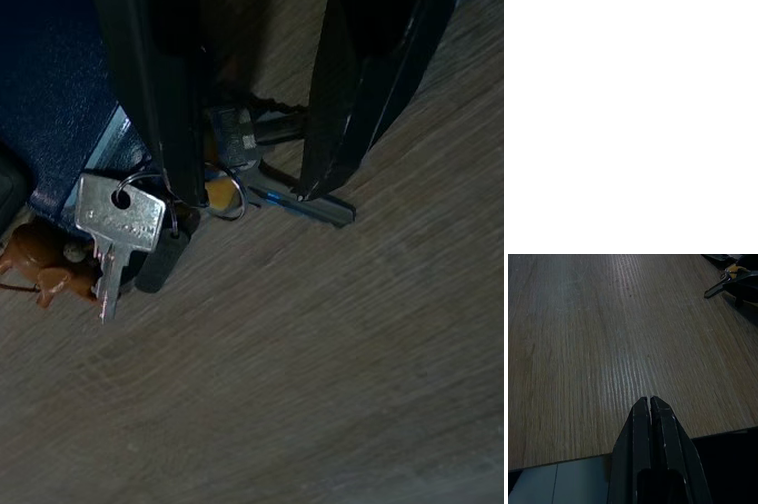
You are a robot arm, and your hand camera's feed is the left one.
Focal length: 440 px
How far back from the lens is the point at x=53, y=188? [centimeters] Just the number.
12.7

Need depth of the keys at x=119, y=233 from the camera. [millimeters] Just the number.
130

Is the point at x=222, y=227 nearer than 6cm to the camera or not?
nope

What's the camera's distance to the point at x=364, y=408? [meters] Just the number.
0.176

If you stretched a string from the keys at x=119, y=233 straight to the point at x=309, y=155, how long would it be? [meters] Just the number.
0.061

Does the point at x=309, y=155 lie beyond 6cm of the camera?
yep

